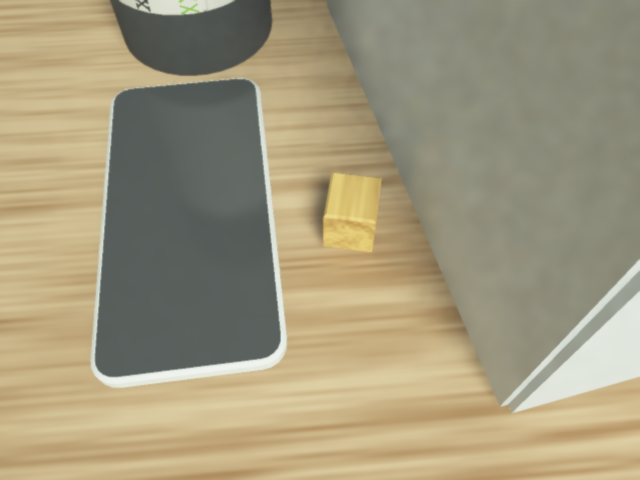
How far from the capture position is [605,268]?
0.457 feet

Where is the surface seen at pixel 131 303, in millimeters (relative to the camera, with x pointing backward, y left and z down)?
(-240, 78, 26)

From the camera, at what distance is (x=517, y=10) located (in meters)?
0.151

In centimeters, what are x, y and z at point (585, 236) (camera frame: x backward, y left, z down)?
(-14.4, -6.6, -0.1)

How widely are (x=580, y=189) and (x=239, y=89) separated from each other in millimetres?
205

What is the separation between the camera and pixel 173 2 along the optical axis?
0.281 meters

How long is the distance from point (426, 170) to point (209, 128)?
0.113 m

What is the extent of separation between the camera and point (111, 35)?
1.113 ft

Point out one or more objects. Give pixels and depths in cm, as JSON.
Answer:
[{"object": "phone", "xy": [187, 238], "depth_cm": 25.7}]

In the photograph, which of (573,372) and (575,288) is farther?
(573,372)

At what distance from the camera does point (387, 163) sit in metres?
0.289

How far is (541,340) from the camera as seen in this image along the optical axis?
180 mm

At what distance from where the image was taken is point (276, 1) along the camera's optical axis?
35.5cm

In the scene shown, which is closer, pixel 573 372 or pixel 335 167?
pixel 573 372

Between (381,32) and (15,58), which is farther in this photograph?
(15,58)

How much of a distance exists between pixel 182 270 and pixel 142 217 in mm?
35

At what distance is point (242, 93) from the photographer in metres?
0.303

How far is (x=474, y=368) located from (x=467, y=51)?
0.123 meters
